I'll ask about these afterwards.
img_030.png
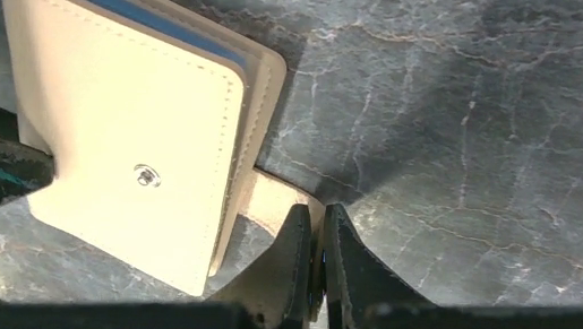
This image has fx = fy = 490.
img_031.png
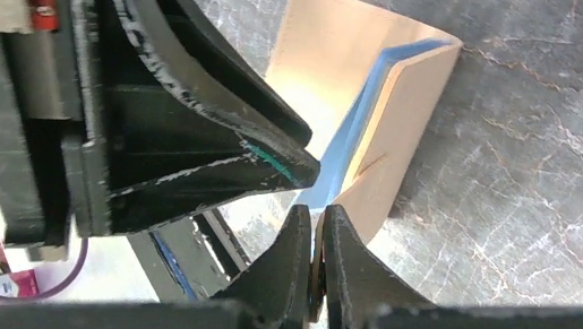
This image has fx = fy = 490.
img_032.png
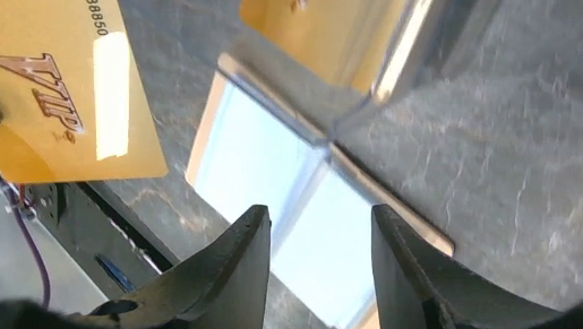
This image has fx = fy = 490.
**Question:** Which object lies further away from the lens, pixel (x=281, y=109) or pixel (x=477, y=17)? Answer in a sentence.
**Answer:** Pixel (x=281, y=109) is deeper.

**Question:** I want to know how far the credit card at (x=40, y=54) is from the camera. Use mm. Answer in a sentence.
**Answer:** That's 134 mm.

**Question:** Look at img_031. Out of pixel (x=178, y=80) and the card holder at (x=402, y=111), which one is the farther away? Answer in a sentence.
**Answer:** The card holder at (x=402, y=111) is more distant.

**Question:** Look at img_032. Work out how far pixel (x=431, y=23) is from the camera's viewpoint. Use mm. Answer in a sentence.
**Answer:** Pixel (x=431, y=23) sits about 179 mm away.

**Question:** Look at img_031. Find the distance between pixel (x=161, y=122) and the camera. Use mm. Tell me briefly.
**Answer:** About 148 mm.

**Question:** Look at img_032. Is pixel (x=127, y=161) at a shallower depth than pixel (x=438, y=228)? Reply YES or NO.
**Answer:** YES

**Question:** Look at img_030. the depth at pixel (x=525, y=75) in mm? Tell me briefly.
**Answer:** 110 mm from the camera.

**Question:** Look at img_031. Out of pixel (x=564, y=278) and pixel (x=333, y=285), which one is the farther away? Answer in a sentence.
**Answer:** That would be pixel (x=564, y=278).

